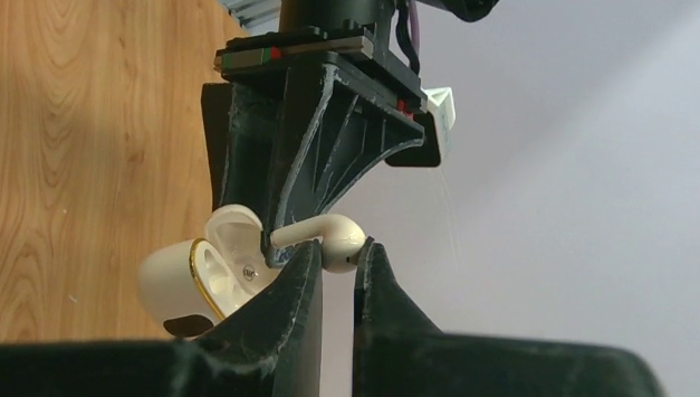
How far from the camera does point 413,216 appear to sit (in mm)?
585

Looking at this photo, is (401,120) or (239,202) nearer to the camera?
(239,202)

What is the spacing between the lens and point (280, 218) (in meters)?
0.189

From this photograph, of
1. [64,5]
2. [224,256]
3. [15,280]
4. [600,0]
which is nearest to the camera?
[224,256]

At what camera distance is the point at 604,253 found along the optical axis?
0.496m

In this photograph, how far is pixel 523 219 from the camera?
0.537 m

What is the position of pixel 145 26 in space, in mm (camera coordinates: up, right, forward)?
(178, -212, 496)

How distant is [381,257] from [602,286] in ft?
1.460

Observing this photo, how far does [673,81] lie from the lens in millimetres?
517

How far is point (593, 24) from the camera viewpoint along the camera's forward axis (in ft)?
1.862

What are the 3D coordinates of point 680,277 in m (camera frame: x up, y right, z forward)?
(-0.078, 0.326, 0.465)

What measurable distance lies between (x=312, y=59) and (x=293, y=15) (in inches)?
1.98

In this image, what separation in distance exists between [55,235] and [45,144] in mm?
68

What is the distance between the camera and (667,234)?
0.479 meters

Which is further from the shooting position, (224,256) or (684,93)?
(684,93)

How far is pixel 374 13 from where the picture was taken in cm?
22.7

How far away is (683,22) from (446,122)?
0.417 metres
